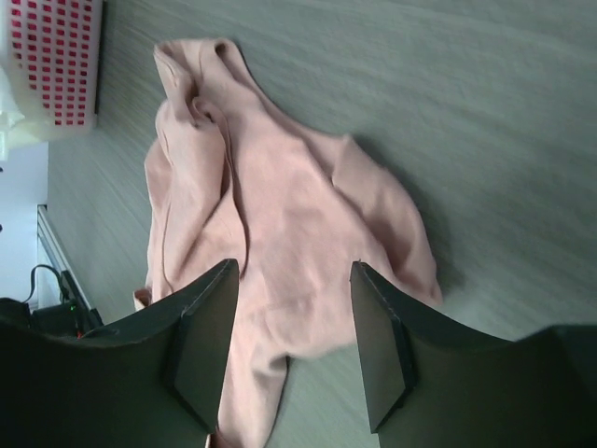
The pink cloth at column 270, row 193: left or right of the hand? Left.
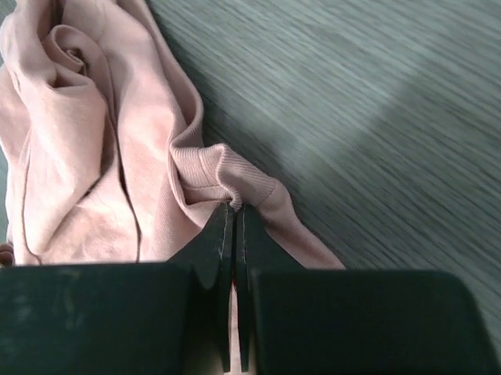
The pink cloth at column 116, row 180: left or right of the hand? Left.
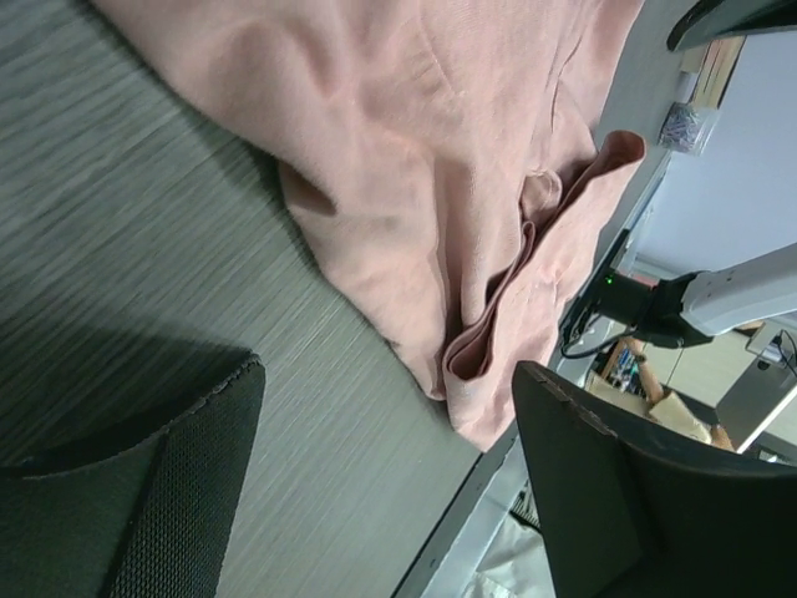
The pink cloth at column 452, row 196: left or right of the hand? Right.
